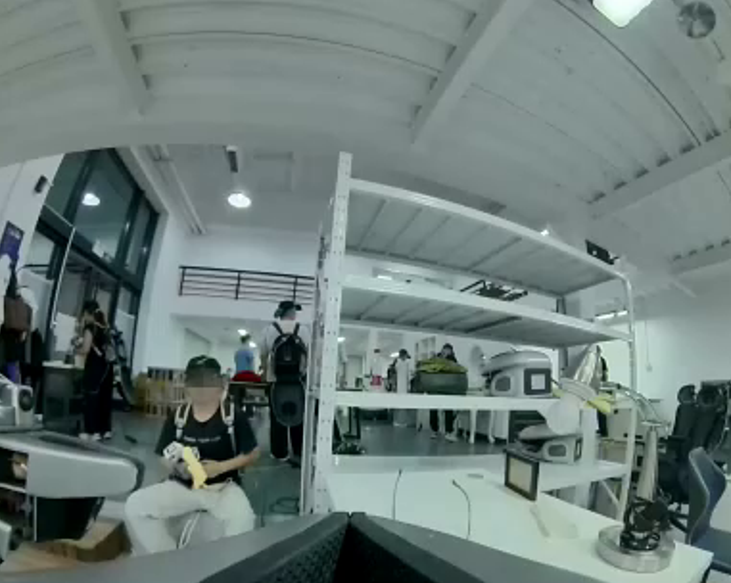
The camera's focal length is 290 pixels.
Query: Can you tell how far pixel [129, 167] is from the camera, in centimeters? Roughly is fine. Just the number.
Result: 447
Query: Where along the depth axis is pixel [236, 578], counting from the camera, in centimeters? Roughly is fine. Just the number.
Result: 4
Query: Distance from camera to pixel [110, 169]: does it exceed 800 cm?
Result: no
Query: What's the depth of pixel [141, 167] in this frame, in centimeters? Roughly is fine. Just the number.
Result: 439
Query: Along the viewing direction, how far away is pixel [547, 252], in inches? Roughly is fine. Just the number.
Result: 61
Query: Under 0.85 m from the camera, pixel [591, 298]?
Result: no
